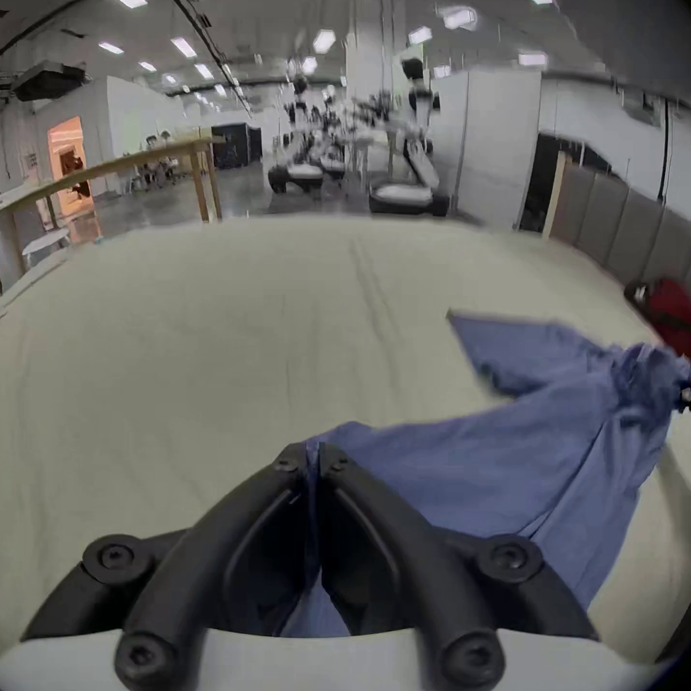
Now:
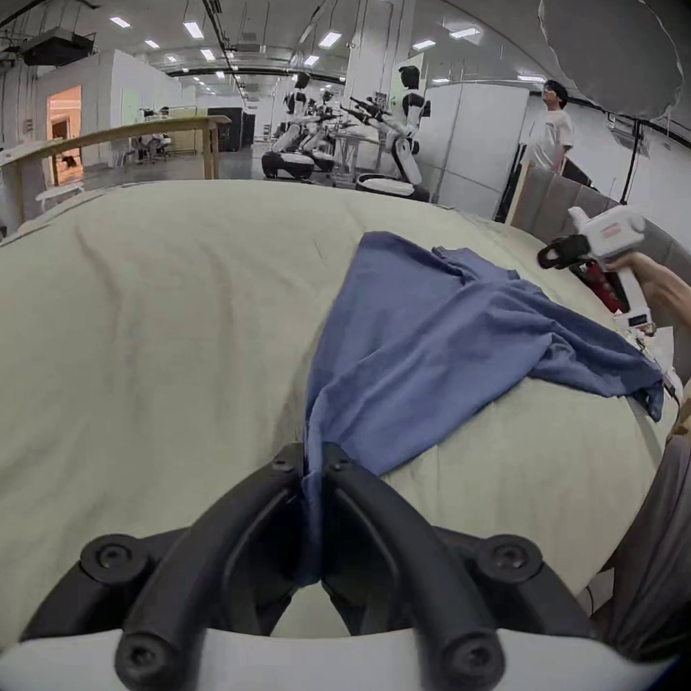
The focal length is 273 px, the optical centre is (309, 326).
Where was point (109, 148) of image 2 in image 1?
[115, 176]
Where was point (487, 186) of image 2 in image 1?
[509, 181]
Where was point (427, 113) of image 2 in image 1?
[436, 108]
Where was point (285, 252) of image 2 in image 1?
[237, 420]
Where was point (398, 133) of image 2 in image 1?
[408, 133]
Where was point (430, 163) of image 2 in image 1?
[446, 161]
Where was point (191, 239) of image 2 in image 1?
[113, 381]
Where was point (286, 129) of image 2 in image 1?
[291, 140]
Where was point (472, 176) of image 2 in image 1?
[492, 171]
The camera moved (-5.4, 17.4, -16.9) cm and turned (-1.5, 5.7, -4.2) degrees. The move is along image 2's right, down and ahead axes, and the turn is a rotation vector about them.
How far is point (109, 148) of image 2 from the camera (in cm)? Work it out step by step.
In image 1: (115, 176)
Lens distortion: too large to triangulate
Estimated depth ≈ 419.8 cm
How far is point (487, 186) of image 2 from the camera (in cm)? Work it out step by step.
In image 1: (509, 181)
Lens distortion: too large to triangulate
Estimated depth ≈ 226.6 cm
